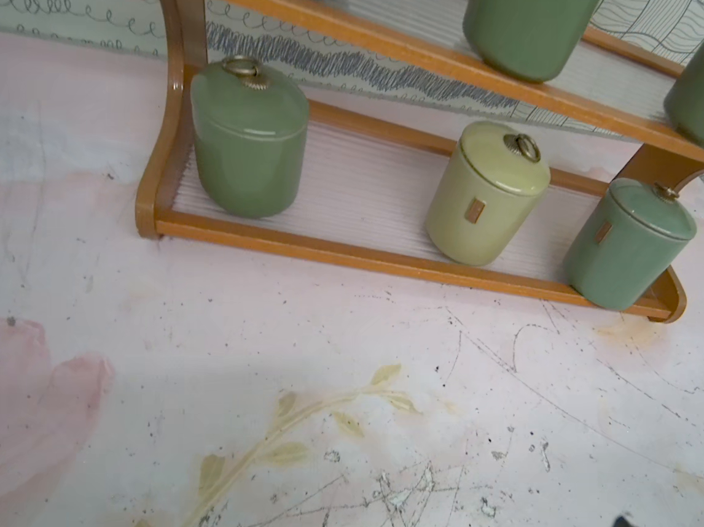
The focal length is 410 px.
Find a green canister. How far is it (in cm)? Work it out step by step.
Location: (250, 109)
Edges: (195, 141), (306, 132)
Size in the image = √((306 - 195)² + (141 - 132)²) = 111 px
Physical size ≈ 7.2 cm
Depth = focal length × physical size / size in the image = 410 × 7.2 / 111 = 26.6 cm
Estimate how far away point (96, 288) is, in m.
0.272
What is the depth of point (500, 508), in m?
0.286
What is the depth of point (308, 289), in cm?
32.6
